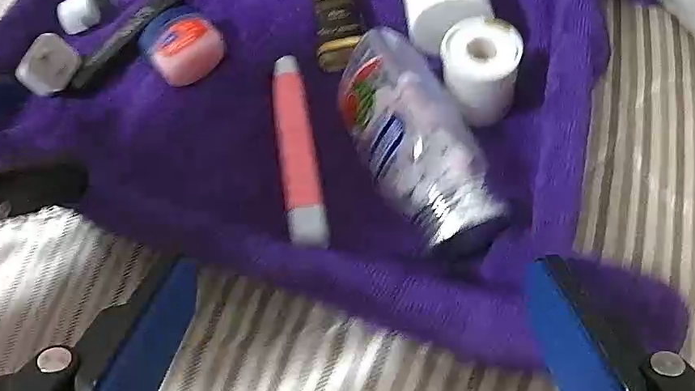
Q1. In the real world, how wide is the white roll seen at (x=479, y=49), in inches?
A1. 1.0

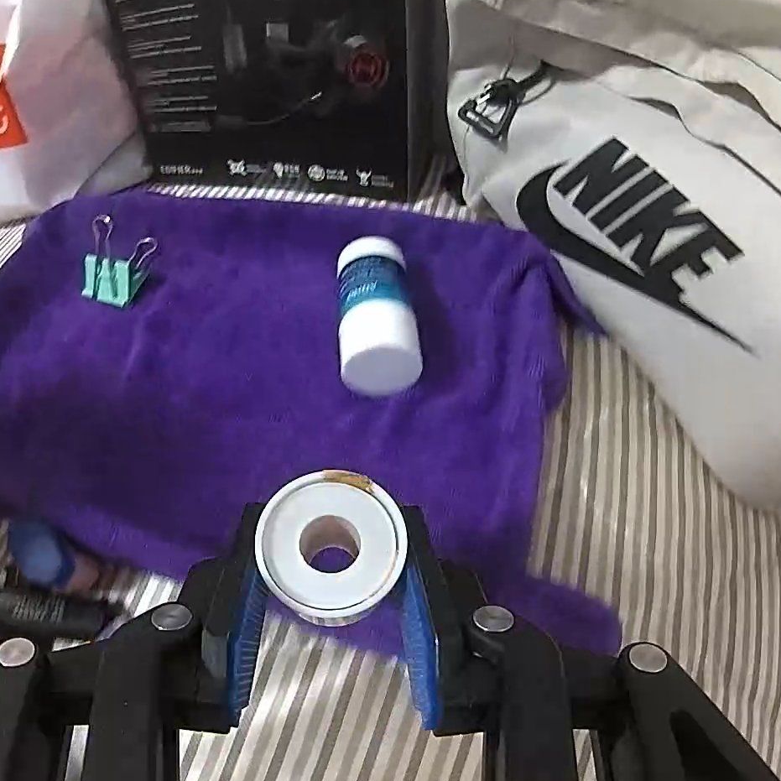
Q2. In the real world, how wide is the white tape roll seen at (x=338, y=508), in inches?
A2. 1.2

